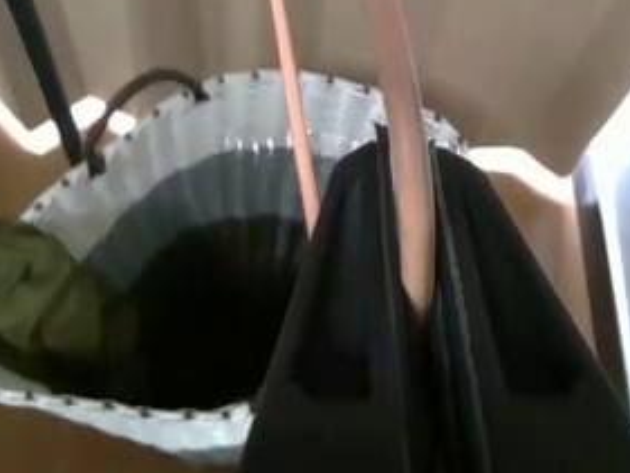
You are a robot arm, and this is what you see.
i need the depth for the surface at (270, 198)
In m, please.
0.998
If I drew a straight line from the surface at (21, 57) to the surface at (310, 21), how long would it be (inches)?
17.4
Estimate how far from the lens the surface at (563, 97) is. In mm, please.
1140
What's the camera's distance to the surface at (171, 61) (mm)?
1114
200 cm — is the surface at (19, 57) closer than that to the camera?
yep
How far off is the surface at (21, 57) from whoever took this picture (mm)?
1107
